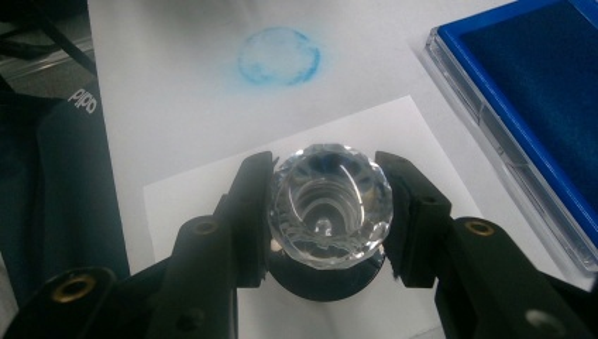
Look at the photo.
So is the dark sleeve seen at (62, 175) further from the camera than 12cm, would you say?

Yes

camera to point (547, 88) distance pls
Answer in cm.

Somewhere near 14.7cm.

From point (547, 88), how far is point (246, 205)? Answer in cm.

Roughly 15.9cm.

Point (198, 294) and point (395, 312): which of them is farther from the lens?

Point (395, 312), by depth.

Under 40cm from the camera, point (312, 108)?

Yes

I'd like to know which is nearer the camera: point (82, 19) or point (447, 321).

Point (447, 321) is nearer.

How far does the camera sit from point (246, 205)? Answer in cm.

It's roughly 7.6cm from the lens.

